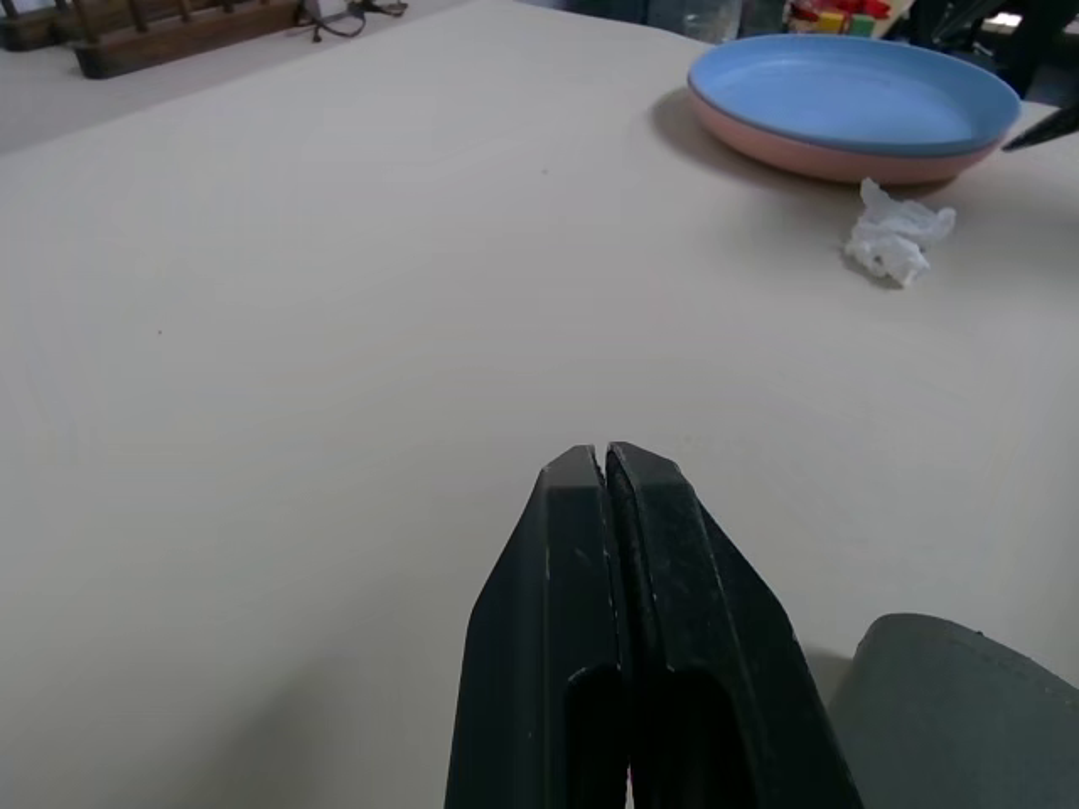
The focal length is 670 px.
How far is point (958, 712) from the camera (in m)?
0.132
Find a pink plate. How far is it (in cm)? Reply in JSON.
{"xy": [793, 154], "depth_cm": 34.7}
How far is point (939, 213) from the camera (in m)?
0.323
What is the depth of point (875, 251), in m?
0.299
